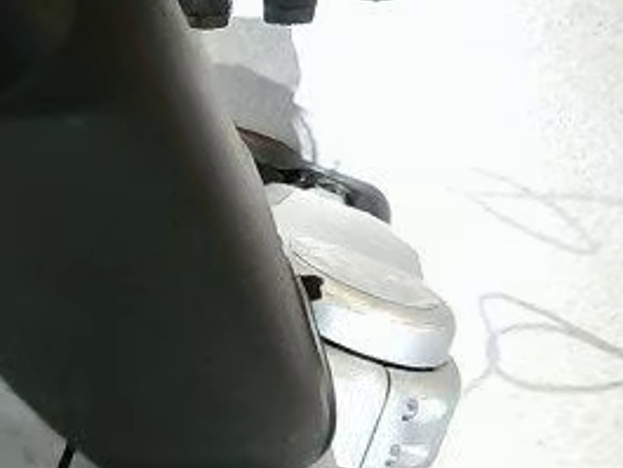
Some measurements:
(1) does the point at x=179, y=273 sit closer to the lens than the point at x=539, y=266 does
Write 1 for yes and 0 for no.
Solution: 1
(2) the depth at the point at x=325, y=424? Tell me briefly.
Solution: The depth is 127mm.
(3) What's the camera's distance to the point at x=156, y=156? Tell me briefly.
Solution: The depth is 64mm.
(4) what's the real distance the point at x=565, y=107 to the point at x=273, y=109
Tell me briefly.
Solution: About 270mm.
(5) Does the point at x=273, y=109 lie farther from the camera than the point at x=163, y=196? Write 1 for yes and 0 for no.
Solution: 1
